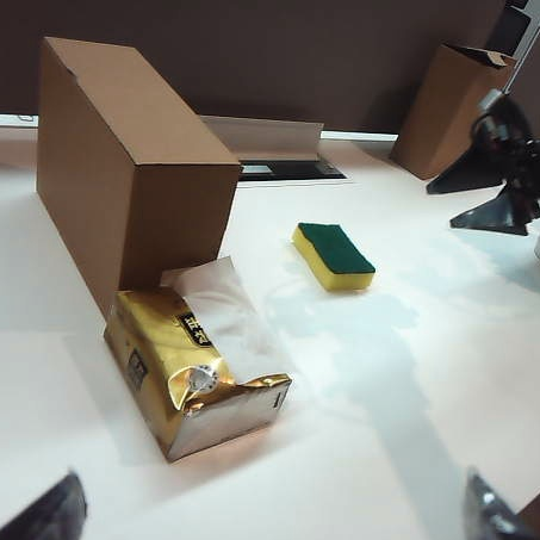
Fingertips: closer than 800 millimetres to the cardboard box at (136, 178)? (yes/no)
yes

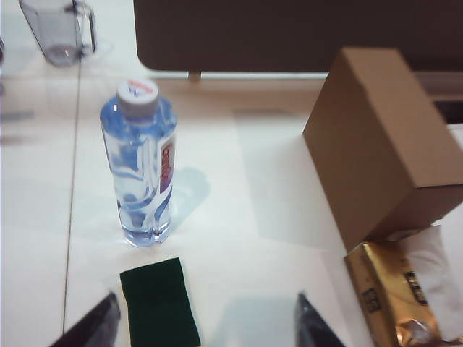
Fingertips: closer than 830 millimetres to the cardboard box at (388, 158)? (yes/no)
yes

